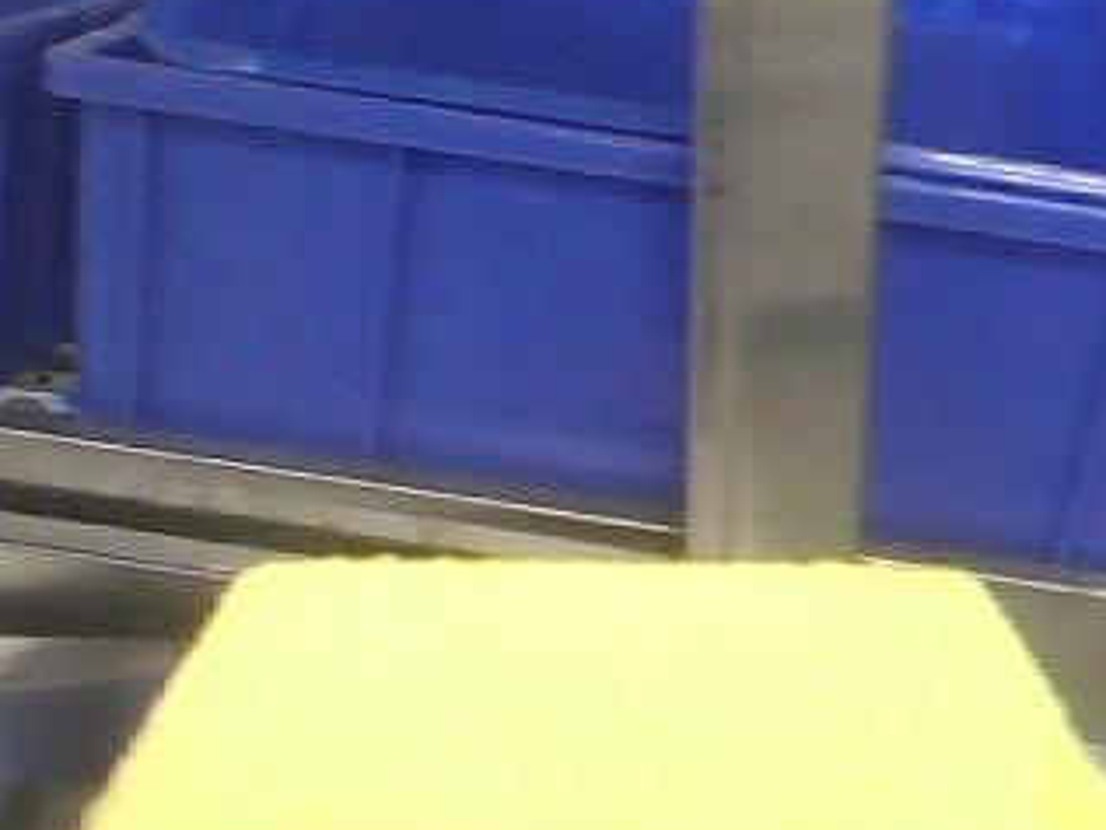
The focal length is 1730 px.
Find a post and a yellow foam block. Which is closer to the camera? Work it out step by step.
Post: pixel (796, 99), depth ~ 57.7 cm
Yellow foam block: pixel (614, 726), depth ~ 8.3 cm
Depths: 8.3 < 57.7
Closer: yellow foam block
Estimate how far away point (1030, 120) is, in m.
0.949
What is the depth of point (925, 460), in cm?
69.3
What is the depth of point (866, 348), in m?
0.601
